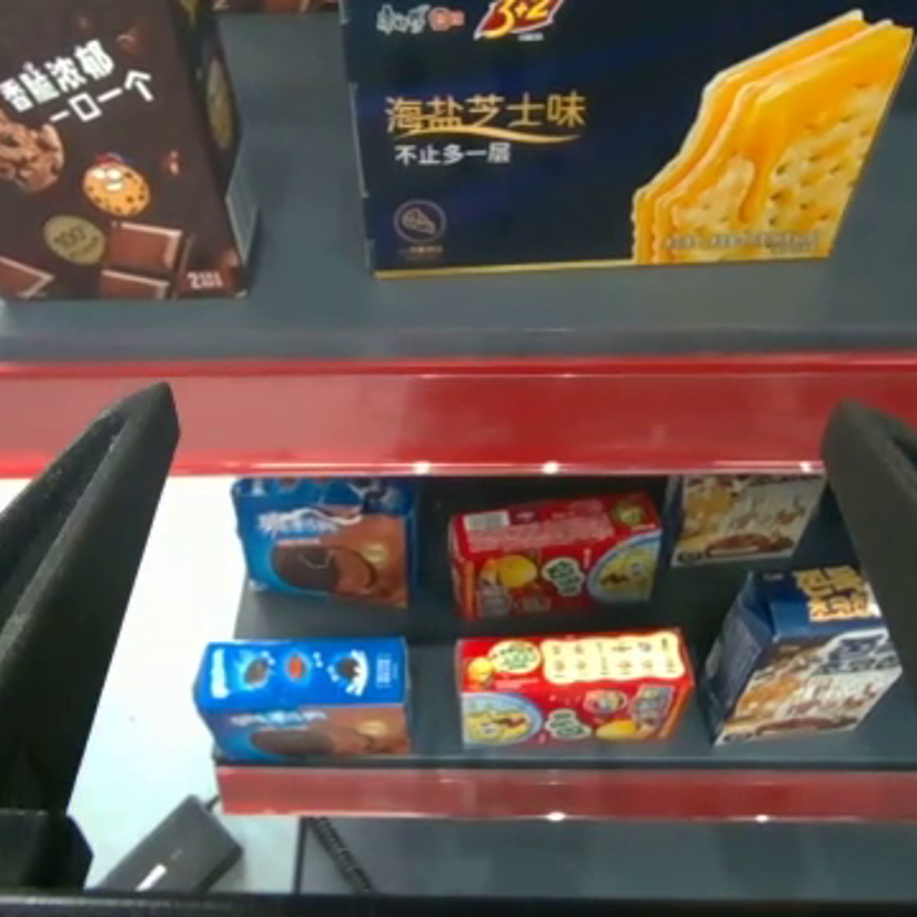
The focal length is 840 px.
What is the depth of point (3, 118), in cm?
22.7
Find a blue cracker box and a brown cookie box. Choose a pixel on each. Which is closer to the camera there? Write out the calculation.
Blue cracker box: at (299, 699), depth ≈ 50.7 cm
Brown cookie box: at (57, 98), depth ≈ 22.5 cm
Compare the depths: 22.5 < 50.7
Answer: brown cookie box
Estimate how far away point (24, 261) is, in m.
0.264
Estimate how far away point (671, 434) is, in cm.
26.6
